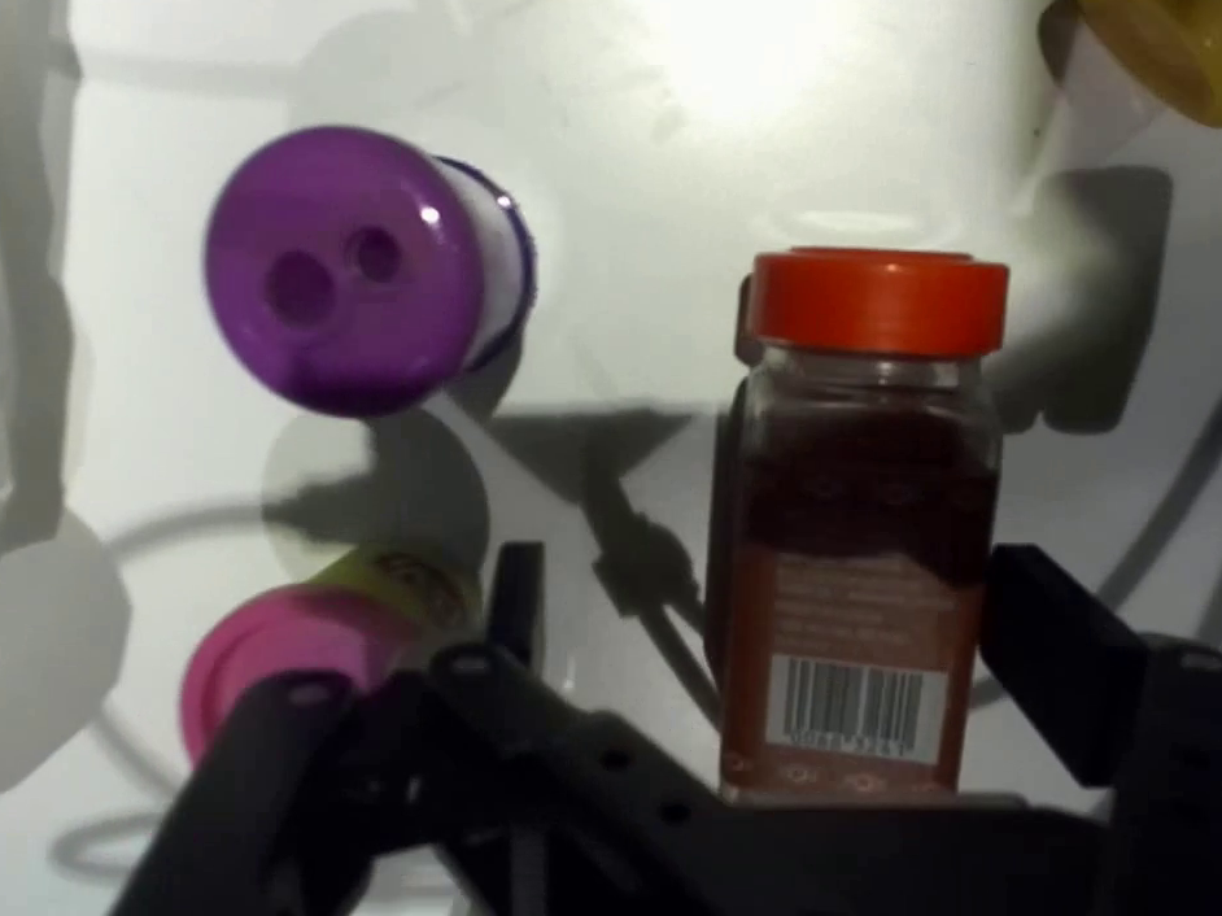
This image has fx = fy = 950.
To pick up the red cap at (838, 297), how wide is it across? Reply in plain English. It's about 1.6 cm across.
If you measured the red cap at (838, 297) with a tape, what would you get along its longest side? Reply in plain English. It measures roughly 3.9 cm.
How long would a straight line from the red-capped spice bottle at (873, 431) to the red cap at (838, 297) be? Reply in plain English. About 2.1 cm apart.
